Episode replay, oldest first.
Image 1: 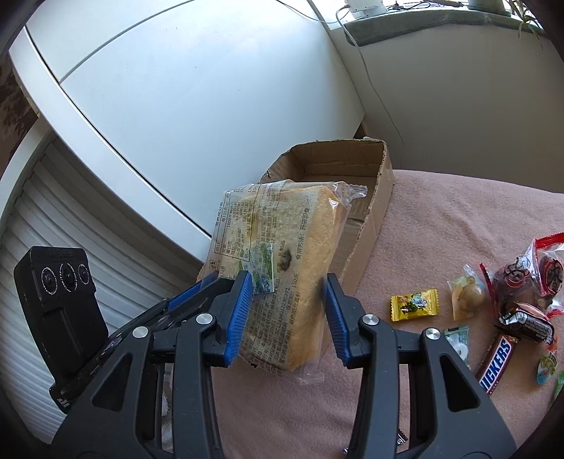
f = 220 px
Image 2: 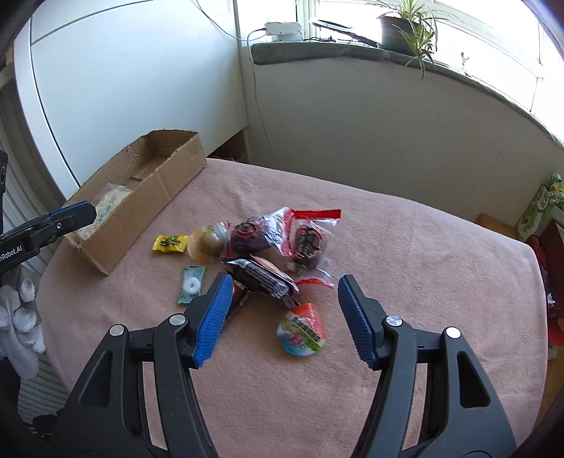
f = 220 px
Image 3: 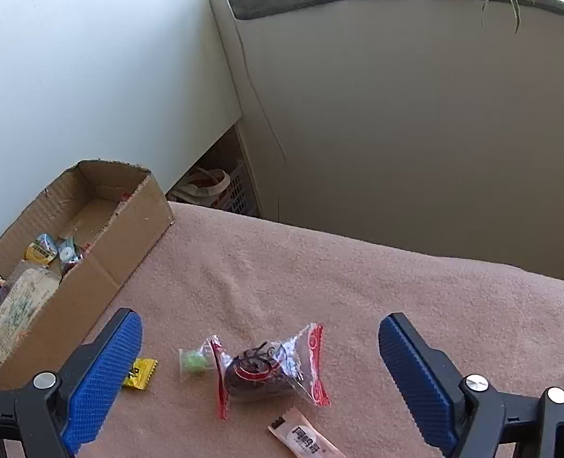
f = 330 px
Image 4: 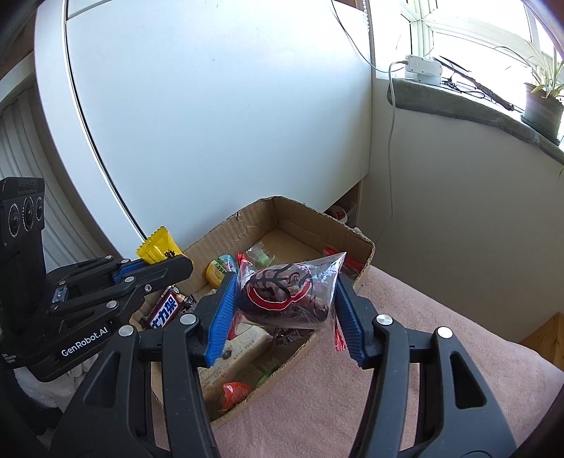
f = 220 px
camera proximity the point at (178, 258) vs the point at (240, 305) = point at (240, 305)
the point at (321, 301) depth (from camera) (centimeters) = 9.4
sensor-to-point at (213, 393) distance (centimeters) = 14.1
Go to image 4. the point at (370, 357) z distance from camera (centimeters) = 6.1
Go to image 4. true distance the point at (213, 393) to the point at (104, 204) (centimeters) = 22.4
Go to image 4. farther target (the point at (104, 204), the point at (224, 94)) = point at (224, 94)
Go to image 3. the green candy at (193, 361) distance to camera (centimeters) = 20.7
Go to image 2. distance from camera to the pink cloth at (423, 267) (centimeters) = 19.7
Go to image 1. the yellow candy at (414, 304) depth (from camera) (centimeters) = 16.1
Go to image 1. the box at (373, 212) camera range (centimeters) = 19.8
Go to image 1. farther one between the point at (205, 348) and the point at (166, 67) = point at (166, 67)
